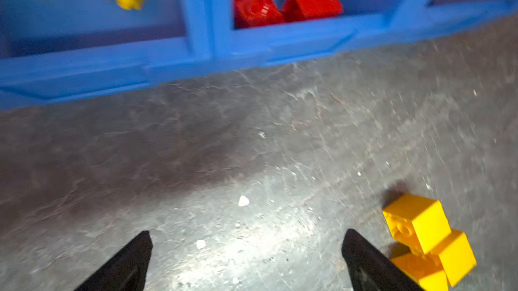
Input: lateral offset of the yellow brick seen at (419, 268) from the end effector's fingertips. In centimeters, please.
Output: Something like 16.8cm to the right.
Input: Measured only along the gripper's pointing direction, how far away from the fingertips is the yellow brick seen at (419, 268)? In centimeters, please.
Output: About 4.9cm, forward only.
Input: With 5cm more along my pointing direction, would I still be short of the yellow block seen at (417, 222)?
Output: yes
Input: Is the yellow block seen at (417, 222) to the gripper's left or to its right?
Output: Right, as far as I can tell.
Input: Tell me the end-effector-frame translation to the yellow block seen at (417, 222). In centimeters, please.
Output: It's 15.9cm to the right, 6.4cm down and 6.2cm forward.
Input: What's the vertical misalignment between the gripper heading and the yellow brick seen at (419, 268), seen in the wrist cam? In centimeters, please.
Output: That's 10.8cm down, gripper frame.
